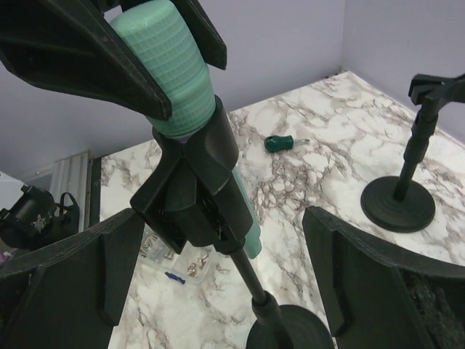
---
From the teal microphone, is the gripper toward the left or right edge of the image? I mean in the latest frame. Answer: right
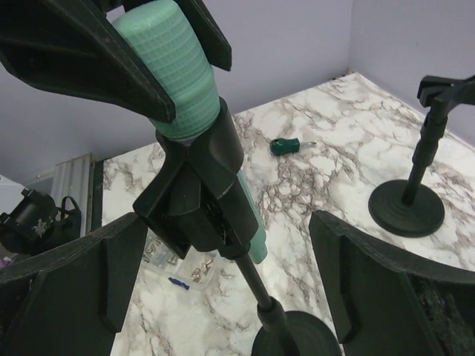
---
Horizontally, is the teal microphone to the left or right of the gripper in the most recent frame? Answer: left
